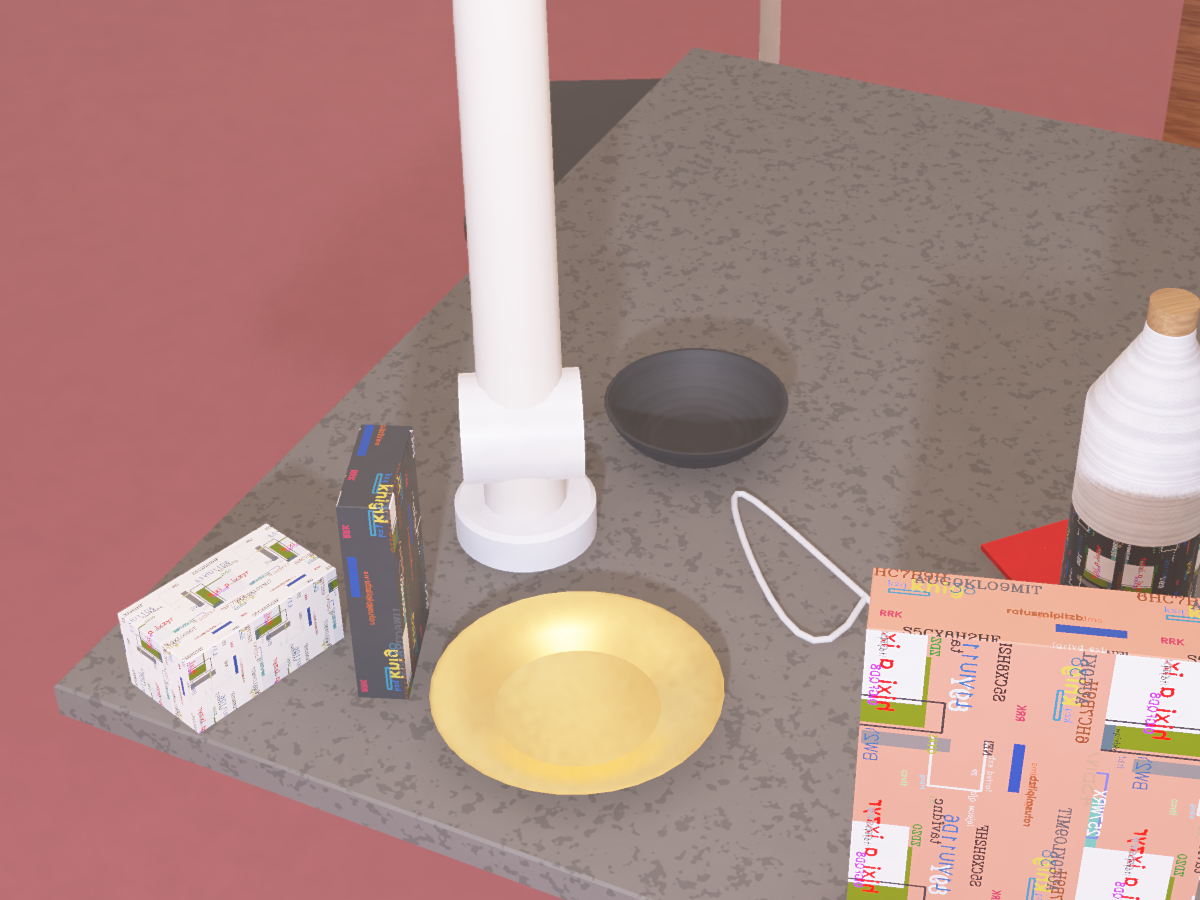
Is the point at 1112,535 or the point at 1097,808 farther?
the point at 1112,535

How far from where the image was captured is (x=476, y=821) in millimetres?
1383

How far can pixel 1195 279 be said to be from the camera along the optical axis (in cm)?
188.5

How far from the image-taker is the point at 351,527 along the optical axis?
1.386 meters

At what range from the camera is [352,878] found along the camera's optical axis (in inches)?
95.47

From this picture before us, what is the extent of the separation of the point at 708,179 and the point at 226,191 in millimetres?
1809

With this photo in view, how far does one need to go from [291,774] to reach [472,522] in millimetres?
249

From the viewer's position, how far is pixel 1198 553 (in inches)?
54.07

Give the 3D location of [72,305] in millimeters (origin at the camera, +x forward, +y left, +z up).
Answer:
(3399, 840, 230)

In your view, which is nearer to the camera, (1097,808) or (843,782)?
(1097,808)

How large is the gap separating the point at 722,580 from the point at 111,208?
2323mm

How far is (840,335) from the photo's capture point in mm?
1825

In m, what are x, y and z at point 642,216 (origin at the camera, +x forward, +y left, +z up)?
(1.990, -0.040, 0.218)

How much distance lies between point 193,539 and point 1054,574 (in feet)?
5.326

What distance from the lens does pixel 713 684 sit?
145.2 cm

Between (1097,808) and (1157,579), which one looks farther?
(1157,579)

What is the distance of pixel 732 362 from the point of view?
173.5 centimetres
